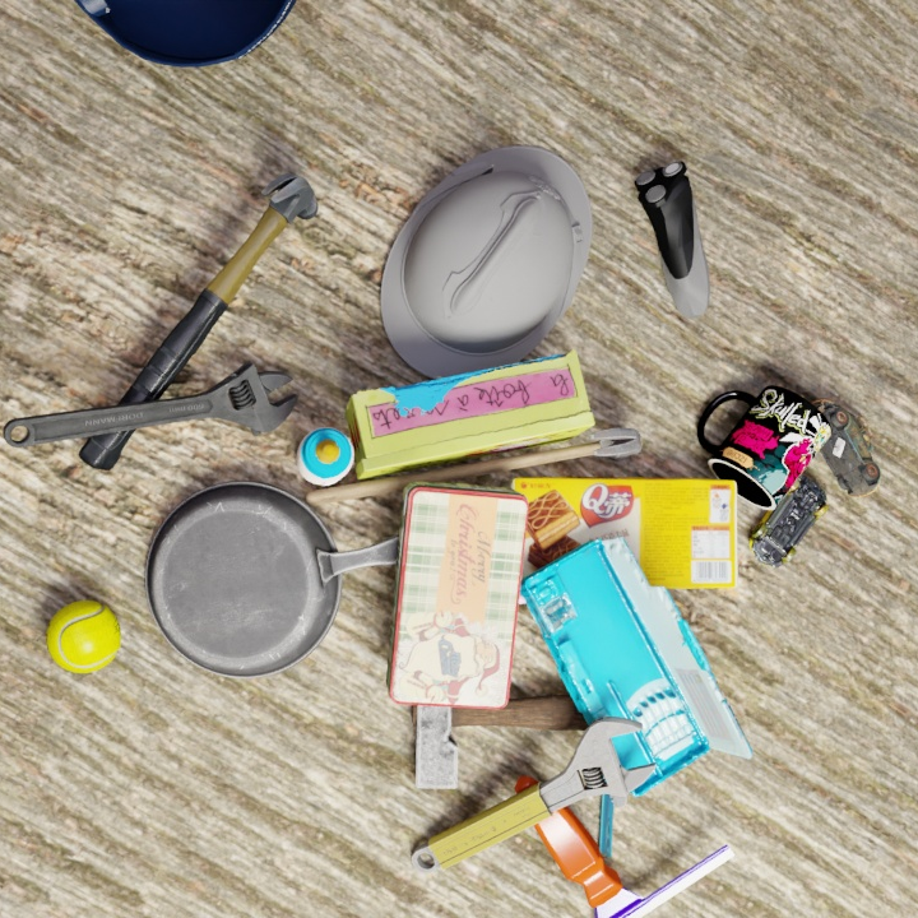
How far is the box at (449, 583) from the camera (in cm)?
107.2
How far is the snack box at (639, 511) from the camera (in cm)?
116.4
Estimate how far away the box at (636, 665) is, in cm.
105.7
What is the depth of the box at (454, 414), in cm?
111.5
